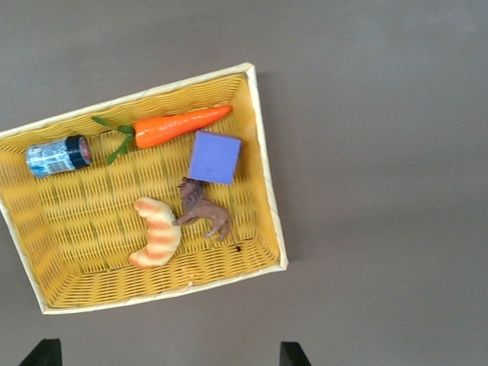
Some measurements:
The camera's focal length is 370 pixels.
### What lateral offset separates the striped croissant toy at [163, 234] from the gripper's fingertips? Roughly is fine.
Estimate: 4 cm left.

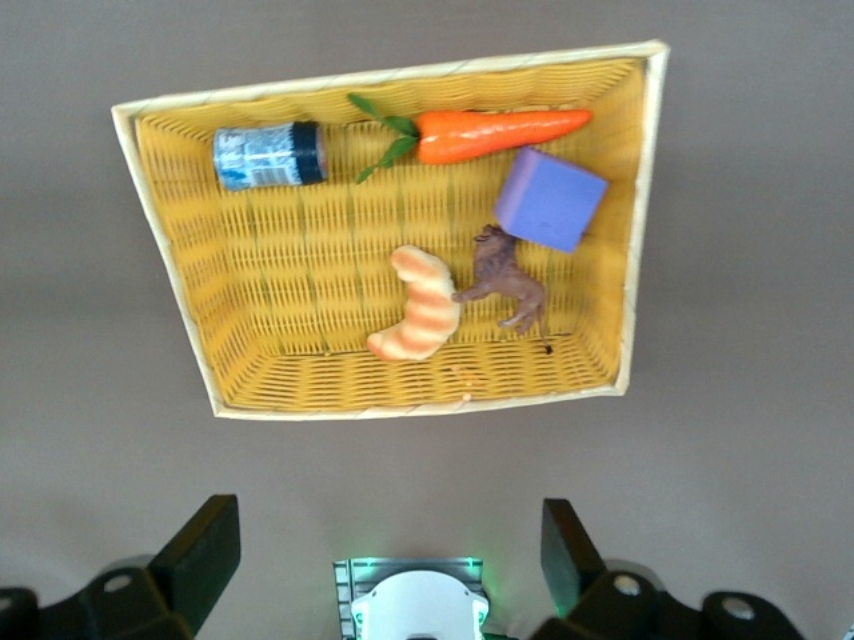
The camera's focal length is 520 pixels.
### What lateral offset separates the purple block at [550, 199] from the gripper's fingertips? Roughly is fine.
Estimate: 11 cm right.

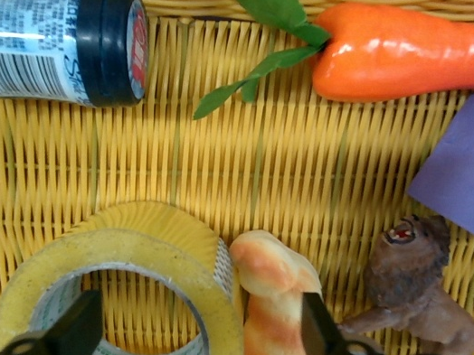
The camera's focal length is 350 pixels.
### What lateral offset separates the tape at [150, 239] from the gripper's fingertips? Roughly is fine.
Estimate: 2 cm left.

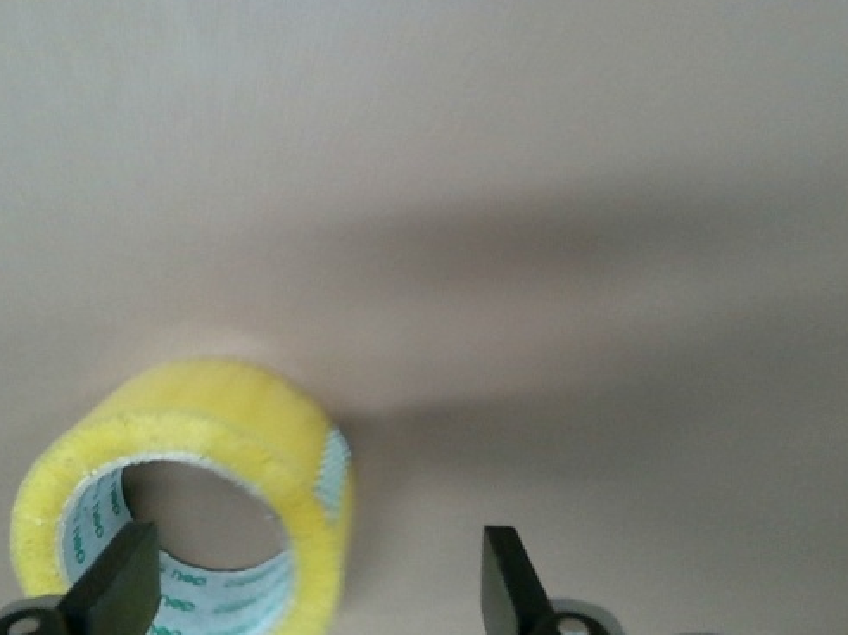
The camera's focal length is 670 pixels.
### What lateral offset separates the tape at [230, 632] from the gripper's fingertips? Roughly is fine.
Estimate: 4 cm left.

